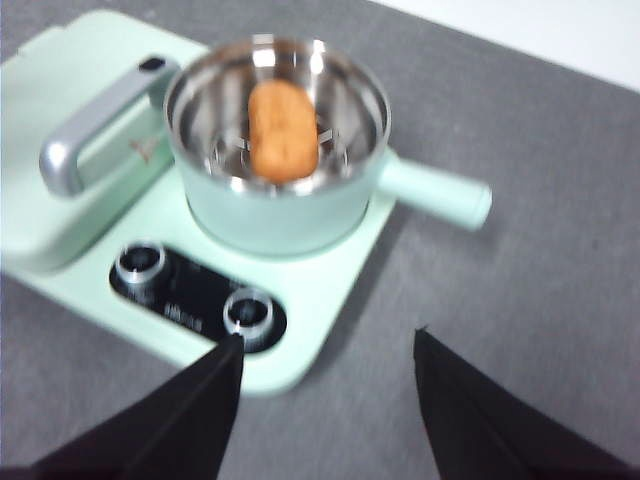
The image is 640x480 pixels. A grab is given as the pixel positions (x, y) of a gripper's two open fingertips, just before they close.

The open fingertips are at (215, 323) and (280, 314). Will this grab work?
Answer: Yes

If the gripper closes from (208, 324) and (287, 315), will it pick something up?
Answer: Yes

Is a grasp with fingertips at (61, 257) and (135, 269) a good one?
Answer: No

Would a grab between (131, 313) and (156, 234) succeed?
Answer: No

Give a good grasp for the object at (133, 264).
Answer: [[110, 253], [183, 289]]

